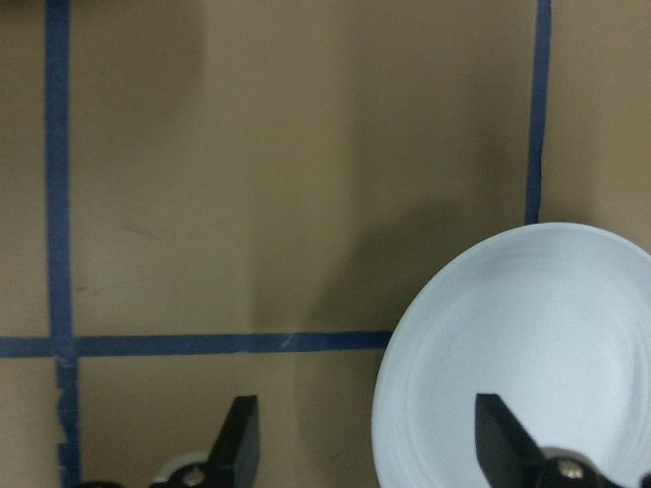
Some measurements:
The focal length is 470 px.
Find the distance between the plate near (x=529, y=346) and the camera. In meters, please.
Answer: 0.27
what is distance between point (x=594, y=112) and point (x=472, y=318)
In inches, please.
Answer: 6
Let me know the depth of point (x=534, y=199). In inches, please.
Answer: 11
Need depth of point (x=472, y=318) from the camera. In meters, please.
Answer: 0.26
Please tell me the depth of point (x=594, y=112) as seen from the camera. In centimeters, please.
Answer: 27
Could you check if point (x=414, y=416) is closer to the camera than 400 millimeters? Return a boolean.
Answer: True
